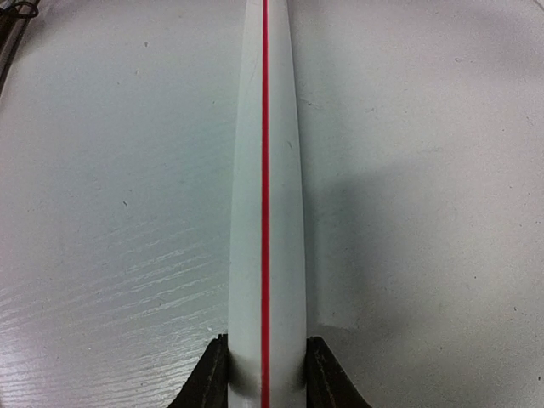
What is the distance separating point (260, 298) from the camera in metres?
0.096

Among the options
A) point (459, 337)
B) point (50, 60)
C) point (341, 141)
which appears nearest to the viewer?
point (459, 337)

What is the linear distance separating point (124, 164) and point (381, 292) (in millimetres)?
119

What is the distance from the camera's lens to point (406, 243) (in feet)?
0.340

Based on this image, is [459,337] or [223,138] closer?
[459,337]

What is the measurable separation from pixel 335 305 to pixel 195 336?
51 millimetres

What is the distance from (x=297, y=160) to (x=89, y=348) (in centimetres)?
11.6

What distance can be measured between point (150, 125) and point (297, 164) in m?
0.072

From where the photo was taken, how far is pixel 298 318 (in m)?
0.094

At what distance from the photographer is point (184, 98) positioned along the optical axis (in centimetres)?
13.3

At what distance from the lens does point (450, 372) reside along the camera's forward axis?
8.4 cm

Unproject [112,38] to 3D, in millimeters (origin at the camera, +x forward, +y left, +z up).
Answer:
(159, 104, 113)

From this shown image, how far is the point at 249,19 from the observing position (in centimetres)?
15.4

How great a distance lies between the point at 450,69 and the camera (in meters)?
0.137

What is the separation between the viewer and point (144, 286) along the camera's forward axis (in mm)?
102

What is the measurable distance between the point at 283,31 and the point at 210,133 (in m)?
0.078

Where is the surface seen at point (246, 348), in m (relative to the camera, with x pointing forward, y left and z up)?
(0.088, 0.006, -0.047)

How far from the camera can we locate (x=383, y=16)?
0.154 meters

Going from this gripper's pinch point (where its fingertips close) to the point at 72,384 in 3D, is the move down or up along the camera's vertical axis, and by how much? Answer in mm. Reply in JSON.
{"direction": "down", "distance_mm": 24}

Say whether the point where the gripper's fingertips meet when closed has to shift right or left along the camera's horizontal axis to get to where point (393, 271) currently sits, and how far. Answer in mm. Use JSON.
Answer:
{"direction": "right", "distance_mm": 45}

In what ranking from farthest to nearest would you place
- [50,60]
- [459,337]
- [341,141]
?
[50,60] > [341,141] > [459,337]

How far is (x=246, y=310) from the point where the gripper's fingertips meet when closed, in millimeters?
17

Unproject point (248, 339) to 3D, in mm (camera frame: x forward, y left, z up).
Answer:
(90, 6, -45)

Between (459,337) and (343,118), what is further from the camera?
(343,118)

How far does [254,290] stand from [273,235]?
0.069 ft

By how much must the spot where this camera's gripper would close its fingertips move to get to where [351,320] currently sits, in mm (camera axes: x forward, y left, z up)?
(1, -28, 11)

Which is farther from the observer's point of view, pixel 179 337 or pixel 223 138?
pixel 223 138
